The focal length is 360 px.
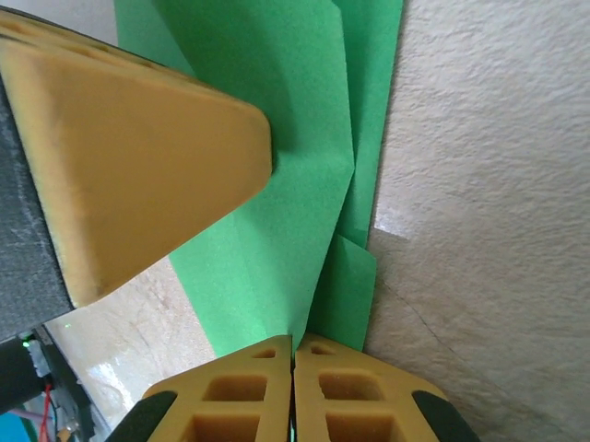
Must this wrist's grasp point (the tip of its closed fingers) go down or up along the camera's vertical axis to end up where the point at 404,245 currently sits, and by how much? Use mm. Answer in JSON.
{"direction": "up", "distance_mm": 29}

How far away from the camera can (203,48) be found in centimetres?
8.6

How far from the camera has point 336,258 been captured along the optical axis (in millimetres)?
75

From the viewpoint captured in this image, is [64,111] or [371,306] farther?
[371,306]

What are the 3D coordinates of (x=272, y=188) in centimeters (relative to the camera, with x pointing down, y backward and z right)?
(-0.7, -8.1, -0.5)

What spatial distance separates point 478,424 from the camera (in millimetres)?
65

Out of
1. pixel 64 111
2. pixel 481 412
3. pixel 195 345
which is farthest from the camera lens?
pixel 195 345

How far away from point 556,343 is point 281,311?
0.057 meters

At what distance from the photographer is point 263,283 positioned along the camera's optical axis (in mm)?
93

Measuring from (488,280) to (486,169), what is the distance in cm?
1.8

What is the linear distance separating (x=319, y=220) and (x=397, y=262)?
0.018 metres

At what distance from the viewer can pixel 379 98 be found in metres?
0.061

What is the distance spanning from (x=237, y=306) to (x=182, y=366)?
6.5 cm

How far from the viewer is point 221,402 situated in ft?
0.199

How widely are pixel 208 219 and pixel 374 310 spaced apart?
1.51 inches

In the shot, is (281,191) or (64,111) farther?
(281,191)

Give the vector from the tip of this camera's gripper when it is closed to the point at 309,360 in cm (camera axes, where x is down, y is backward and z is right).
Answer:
(-0.4, 1.9, 0.3)

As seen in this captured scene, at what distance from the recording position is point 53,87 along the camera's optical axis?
4.2 cm

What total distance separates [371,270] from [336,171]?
0.066 ft

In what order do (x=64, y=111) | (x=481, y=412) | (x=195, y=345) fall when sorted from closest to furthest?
(x=64, y=111) < (x=481, y=412) < (x=195, y=345)

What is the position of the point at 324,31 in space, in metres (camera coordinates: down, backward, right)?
(-0.032, -0.062, 0.006)

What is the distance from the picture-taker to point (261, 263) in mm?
92

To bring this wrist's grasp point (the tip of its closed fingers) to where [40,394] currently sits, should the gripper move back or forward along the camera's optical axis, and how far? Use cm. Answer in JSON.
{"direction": "forward", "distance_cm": 26.0}

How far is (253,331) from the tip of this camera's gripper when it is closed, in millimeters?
16

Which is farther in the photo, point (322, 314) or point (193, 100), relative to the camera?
point (322, 314)

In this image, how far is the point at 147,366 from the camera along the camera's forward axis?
0.593ft

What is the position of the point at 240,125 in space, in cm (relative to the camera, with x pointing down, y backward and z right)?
(-1.6, -6.3, -0.9)
